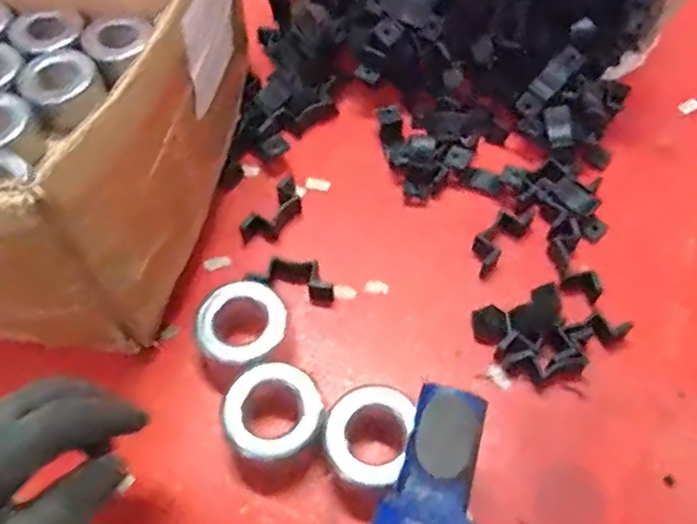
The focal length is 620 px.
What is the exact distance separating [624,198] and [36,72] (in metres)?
0.497

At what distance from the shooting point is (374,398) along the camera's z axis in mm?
374

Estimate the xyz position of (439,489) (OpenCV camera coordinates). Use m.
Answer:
(0.045, 0.113, 0.305)

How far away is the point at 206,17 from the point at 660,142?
1.249 feet

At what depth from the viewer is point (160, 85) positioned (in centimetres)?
34.3

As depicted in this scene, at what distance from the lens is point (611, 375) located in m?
0.416

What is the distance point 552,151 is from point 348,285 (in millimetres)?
197

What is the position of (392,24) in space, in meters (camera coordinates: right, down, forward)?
(0.036, -0.195, 0.505)

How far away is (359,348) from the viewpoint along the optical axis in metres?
0.434

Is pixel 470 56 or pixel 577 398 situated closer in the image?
pixel 577 398

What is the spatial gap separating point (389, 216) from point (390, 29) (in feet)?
0.508

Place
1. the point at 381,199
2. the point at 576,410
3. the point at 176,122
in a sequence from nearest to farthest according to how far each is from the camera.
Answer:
1. the point at 176,122
2. the point at 576,410
3. the point at 381,199

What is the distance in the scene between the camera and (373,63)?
520 mm

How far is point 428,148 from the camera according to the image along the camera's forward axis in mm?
491

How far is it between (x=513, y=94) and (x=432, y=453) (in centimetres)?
32.4

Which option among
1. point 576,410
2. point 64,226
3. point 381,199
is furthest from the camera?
point 381,199

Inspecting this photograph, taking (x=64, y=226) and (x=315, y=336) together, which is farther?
(x=315, y=336)

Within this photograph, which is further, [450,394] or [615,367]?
[615,367]

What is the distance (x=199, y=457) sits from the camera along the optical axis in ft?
1.292

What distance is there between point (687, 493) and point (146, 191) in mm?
370

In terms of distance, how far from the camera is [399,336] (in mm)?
438

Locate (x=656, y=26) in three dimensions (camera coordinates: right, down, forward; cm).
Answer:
(24.4, -18.6, 48.7)

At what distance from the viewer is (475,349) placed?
1.413ft
